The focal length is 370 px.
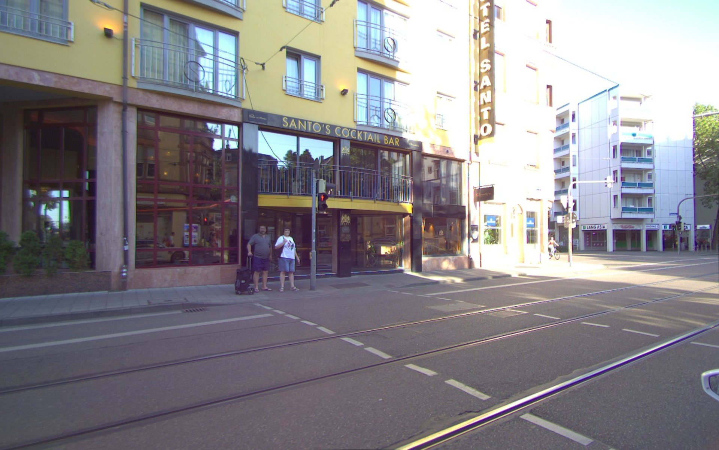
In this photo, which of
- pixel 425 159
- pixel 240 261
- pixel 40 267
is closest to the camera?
pixel 40 267

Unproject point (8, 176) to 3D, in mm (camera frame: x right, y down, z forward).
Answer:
(-9822, -1368, 10229)

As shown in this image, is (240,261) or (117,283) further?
(240,261)

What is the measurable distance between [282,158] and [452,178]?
8399mm

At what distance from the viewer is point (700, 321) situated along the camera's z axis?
644cm

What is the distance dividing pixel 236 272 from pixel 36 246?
186 inches

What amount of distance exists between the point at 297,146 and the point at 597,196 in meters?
43.7

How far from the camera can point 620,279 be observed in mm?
12628

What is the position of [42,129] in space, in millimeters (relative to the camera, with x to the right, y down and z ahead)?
(-10842, -3184, 12519)

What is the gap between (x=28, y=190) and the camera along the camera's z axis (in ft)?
38.5

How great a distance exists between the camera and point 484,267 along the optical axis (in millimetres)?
16679

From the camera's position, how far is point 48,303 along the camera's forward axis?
807cm

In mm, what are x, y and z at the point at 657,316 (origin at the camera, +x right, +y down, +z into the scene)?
(5448, 1579, 6808)

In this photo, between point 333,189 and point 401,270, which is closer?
point 333,189

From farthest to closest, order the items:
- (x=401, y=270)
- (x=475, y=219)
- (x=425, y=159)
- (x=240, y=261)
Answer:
1. (x=475, y=219)
2. (x=425, y=159)
3. (x=401, y=270)
4. (x=240, y=261)

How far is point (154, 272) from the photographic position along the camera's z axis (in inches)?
406

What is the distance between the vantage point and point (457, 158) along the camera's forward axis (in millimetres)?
17415

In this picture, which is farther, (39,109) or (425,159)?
(425,159)

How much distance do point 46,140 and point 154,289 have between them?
334 inches

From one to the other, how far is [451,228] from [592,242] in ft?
129

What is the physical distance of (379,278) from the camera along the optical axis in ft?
41.8

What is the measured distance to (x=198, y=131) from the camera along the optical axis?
11116 millimetres

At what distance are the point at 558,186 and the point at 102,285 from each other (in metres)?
53.8
